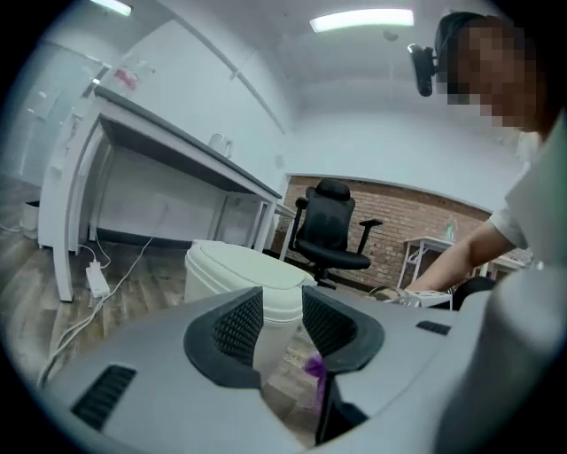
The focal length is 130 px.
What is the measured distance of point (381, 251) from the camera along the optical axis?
4.802 feet

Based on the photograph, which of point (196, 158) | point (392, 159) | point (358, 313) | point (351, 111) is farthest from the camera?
point (351, 111)

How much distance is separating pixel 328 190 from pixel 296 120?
2.002 m

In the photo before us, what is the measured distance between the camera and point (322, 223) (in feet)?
3.994

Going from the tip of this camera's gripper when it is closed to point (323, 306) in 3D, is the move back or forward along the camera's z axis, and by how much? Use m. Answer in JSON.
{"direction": "back", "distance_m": 0.026}

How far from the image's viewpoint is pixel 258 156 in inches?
69.93

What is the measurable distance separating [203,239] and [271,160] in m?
1.531

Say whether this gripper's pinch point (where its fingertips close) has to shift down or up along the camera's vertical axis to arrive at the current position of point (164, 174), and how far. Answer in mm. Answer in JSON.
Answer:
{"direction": "up", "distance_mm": 459}

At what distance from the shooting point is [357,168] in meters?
1.660

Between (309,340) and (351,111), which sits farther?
(351,111)

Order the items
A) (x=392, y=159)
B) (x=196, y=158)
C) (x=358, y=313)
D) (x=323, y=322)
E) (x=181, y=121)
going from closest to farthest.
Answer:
(x=358, y=313), (x=323, y=322), (x=196, y=158), (x=181, y=121), (x=392, y=159)

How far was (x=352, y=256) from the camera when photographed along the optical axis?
784mm

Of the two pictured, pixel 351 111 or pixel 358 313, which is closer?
pixel 358 313

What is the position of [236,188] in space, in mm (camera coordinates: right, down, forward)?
(-412, -295, 1125)

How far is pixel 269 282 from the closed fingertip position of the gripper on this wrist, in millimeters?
102

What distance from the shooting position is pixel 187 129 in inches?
36.29

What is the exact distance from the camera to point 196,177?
1139 millimetres

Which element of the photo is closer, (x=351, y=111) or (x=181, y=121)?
(x=181, y=121)

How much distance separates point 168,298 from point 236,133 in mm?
1699

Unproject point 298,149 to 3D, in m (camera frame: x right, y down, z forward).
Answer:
(0.252, -1.282, 2.193)

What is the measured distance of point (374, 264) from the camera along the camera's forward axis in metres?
1.471

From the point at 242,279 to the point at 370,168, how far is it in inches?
80.01

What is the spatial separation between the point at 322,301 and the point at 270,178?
7.127ft

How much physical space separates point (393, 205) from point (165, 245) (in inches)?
103.25

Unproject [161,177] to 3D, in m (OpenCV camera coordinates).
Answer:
(-1.036, -0.374, 0.873)

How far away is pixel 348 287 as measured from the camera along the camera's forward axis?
1.501 metres

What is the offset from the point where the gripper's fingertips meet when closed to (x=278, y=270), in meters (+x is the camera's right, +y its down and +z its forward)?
(-0.019, 0.050, 0.167)
